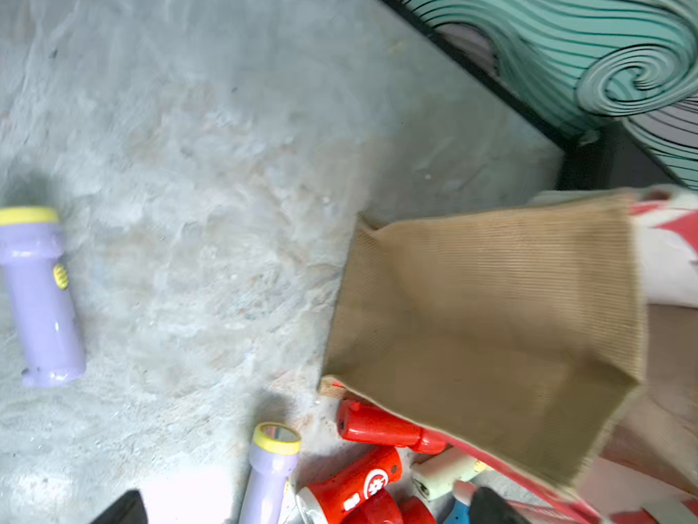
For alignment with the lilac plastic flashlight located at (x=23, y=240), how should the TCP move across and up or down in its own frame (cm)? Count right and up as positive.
(-19.4, +1.7)
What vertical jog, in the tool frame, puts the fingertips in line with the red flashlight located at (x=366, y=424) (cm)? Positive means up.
-17.5
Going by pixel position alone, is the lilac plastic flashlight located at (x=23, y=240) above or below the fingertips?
above
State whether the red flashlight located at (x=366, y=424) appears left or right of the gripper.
right
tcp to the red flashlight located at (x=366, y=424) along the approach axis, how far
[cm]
20.0
